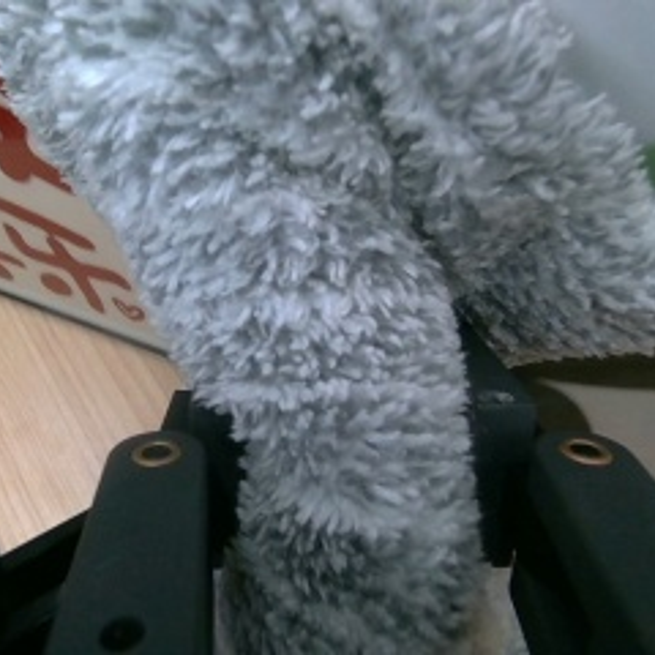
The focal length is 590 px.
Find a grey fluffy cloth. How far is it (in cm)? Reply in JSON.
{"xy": [347, 165], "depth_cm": 7.0}
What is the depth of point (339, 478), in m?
0.073
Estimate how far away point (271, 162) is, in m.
0.070
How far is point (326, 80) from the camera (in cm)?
6.7
